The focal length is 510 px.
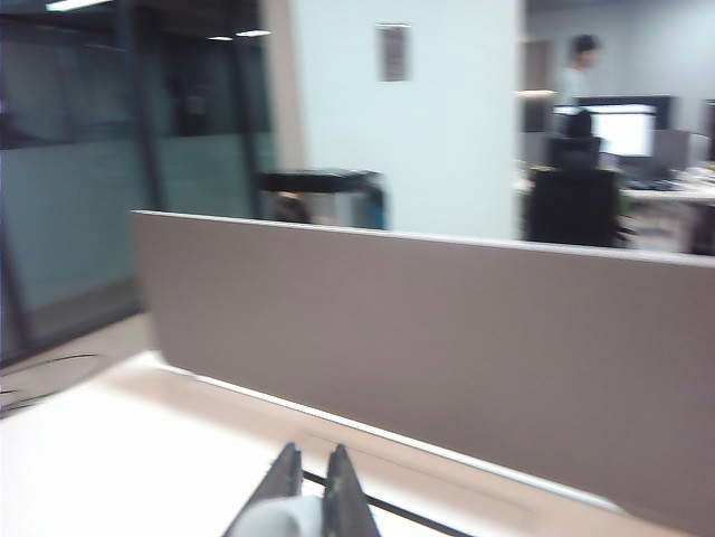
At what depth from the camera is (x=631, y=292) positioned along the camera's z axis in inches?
22.48

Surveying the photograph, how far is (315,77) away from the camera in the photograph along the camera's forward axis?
2058 millimetres

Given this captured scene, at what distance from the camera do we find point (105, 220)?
138.70 inches

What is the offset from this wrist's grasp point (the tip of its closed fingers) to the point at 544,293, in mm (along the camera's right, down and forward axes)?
(228, -5, 522)

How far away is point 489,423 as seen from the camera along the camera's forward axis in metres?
0.714

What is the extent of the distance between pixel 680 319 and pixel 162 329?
0.896 metres

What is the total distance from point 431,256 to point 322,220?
1.979ft

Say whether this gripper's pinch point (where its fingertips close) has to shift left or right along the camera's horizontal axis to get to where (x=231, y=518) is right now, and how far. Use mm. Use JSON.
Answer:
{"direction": "left", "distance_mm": 166}

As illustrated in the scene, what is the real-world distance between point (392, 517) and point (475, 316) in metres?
0.285

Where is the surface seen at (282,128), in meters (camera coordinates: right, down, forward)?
(-0.350, -0.593, 2.177)

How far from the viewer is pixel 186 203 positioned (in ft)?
13.189

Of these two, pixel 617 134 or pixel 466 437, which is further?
pixel 617 134

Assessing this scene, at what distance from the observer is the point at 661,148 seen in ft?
9.871

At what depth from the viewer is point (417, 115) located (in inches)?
85.48

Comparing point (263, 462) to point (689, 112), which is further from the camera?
point (689, 112)

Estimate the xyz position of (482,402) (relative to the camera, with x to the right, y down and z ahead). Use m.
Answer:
(0.165, 0.188, 0.709)

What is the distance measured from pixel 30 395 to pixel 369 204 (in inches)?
86.46

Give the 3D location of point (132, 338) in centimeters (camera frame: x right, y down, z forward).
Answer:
(-143.6, 44.3, 316.6)

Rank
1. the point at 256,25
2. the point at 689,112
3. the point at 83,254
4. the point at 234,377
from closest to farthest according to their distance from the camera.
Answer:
the point at 234,377 < the point at 83,254 < the point at 256,25 < the point at 689,112

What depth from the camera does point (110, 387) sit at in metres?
1.030

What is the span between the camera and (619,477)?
644mm

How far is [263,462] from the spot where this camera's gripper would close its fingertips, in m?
0.753

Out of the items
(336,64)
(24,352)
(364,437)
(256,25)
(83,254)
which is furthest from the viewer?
(256,25)

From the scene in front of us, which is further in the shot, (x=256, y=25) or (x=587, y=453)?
(x=256, y=25)

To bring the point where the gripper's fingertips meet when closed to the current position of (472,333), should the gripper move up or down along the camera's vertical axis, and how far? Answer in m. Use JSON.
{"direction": "down", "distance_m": 0.053}

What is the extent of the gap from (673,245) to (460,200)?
1514 millimetres

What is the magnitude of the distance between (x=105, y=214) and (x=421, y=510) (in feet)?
11.379
